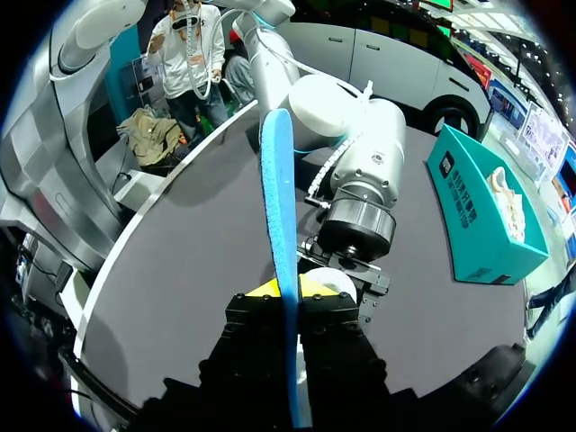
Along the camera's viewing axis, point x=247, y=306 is 81 millimetres out.
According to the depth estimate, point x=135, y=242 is 274 millimetres from the camera.
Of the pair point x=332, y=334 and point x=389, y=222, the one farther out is point x=389, y=222.
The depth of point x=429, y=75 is 1408 millimetres.
